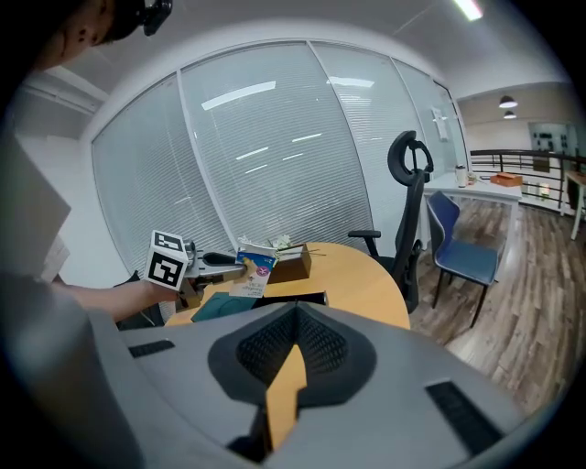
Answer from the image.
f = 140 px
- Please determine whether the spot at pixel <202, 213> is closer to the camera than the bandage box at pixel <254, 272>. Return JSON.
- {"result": false}
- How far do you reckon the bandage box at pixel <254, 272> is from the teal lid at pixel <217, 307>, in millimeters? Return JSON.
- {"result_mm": 248}
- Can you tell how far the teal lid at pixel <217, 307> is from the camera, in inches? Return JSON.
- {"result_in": 15.8}
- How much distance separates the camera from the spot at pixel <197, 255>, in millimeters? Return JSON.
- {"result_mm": 254}
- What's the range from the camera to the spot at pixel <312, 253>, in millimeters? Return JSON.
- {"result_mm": 689}
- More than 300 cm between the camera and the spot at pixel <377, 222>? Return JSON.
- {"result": false}
